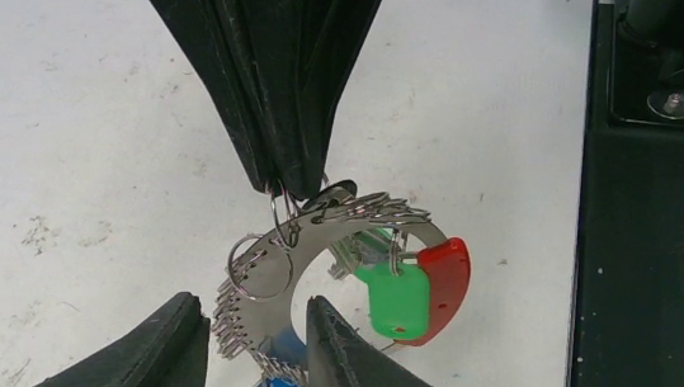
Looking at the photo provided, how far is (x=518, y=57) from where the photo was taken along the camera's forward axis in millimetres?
453

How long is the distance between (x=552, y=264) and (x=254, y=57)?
0.833 ft

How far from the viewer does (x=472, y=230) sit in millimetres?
350

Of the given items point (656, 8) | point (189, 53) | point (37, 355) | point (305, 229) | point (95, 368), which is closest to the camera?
point (95, 368)

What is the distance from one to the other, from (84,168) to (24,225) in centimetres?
6.3

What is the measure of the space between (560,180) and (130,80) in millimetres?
357

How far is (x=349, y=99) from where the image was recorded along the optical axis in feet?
1.435

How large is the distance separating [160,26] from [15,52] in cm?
15.3

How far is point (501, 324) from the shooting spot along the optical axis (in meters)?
0.308

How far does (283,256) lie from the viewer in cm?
16.3

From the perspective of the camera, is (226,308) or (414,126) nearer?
(226,308)

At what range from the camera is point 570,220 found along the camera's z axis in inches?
13.81

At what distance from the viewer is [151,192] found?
15.39 inches

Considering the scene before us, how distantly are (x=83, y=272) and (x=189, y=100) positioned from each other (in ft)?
0.573

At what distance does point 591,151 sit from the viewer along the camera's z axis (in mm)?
385

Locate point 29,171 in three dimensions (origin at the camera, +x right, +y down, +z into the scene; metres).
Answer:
(-0.250, -0.018, 0.415)

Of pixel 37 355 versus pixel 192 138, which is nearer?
pixel 37 355

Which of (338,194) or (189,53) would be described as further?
(338,194)

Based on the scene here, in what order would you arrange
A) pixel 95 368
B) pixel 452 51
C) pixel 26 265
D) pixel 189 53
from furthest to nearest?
pixel 452 51, pixel 26 265, pixel 189 53, pixel 95 368

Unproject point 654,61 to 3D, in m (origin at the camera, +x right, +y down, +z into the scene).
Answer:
(0.218, -0.092, 0.426)

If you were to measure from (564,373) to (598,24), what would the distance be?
0.982 feet

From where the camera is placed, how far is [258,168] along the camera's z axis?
15.7 cm

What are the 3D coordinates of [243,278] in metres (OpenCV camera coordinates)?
(-0.030, 0.026, 0.163)
